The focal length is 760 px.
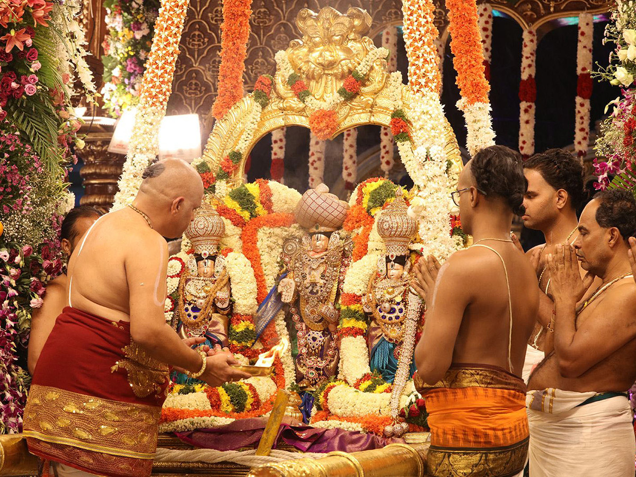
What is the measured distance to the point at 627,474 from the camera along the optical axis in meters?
3.23

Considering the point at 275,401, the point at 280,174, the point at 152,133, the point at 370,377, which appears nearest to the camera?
the point at 275,401

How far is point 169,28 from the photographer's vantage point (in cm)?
654

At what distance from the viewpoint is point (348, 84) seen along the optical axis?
20.5 feet

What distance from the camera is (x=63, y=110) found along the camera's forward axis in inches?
191

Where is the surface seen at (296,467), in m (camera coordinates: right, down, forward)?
(-0.07, 0.79, 2.62)

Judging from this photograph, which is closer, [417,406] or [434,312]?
[434,312]

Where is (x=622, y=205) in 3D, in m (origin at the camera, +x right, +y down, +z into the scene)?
(1.30, -0.14, 3.27)

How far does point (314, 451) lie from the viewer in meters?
4.85

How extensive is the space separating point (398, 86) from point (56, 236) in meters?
2.94

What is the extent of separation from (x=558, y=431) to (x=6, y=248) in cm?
317

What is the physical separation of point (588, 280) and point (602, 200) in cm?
36

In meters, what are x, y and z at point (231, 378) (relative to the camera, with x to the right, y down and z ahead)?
(-0.41, 0.66, 3.59)

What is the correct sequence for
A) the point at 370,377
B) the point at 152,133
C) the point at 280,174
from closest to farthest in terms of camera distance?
the point at 370,377 → the point at 152,133 → the point at 280,174

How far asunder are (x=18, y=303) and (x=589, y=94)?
8112 mm

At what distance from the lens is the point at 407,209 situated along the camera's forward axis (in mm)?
5562

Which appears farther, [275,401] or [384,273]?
[384,273]

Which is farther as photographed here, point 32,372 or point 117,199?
point 117,199

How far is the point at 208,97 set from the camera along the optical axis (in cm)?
1023

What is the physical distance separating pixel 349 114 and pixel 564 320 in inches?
139

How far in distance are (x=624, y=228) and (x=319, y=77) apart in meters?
3.71

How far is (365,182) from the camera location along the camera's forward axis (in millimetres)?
6012

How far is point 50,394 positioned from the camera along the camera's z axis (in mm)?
3213
